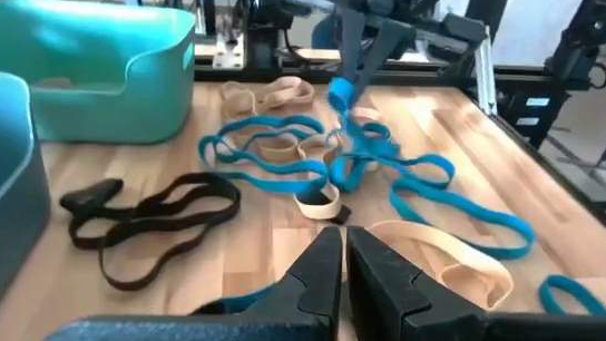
Prompt: Next: point [276, 75] or point [535, 198], which is closer to the camera? Reply in plain English.
Response: I'd say point [535, 198].

Prompt: Next: point [360, 116] or point [94, 179], which is closer to the camera? Reply in plain English.
Response: I'd say point [94, 179].

Prompt: Next: point [134, 285] or point [247, 52], which is closer to the camera? Reply in plain English.
Response: I'd say point [134, 285].

Prompt: What's the distance from my viewpoint to point [333, 12]? Roughly is fine. Reply in plain English.
Response: The camera is 31 cm from point [333, 12].

Prompt: Length of the straight line joining point [134, 285] and point [535, 198]? Roughly is fine. Reply in plain English.
Response: They're about 42 cm apart.

Prompt: Please determine how far apart point [276, 75] and point [247, 52] are. Roughly is fine. Reply in plain English.
Response: 6 cm or so.

Prompt: Straight-line distance, point [360, 116] to point [333, 12]? Roughly is fine. Reply in plain English.
Response: That's roughly 24 cm.

